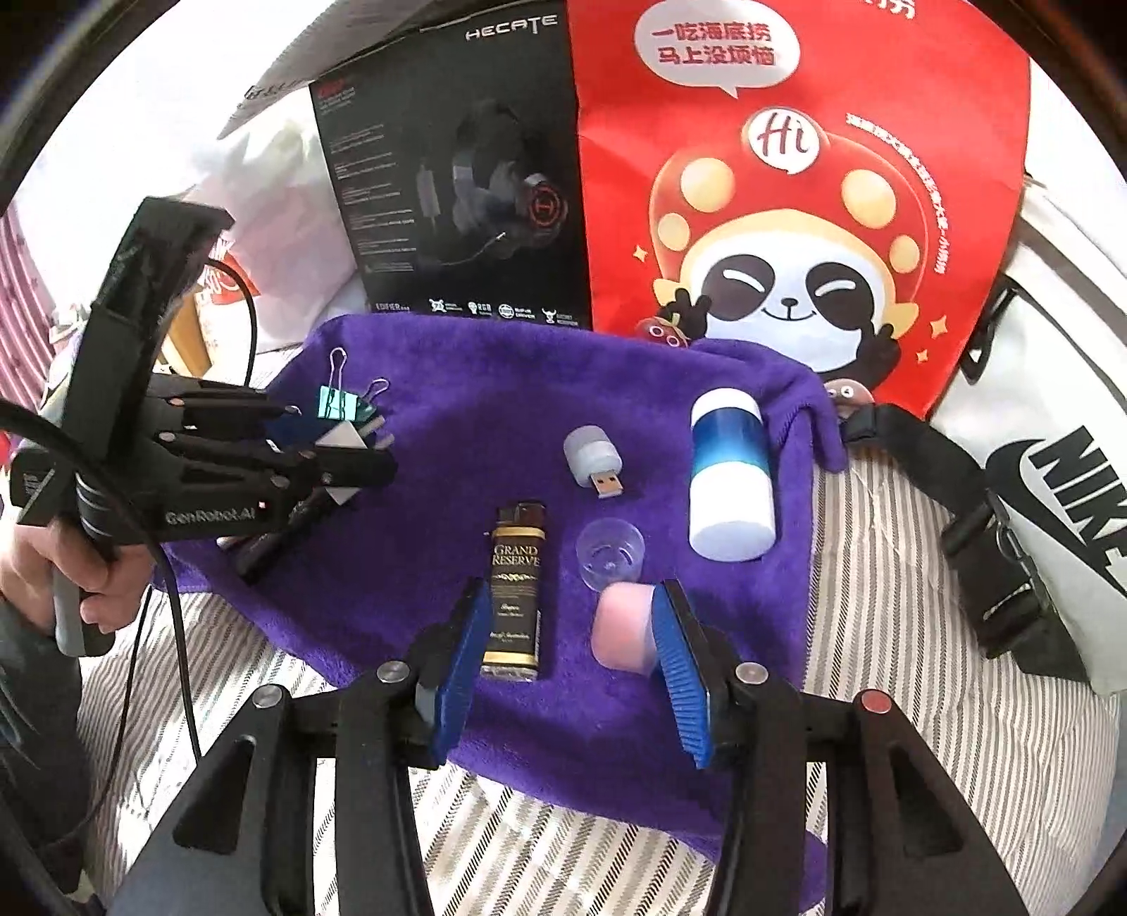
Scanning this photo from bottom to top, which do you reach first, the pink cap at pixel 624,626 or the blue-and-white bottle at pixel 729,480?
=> The pink cap
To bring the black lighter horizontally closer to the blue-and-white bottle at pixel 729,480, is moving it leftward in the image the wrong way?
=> Yes
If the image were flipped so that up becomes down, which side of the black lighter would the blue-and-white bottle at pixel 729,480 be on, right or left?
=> Right
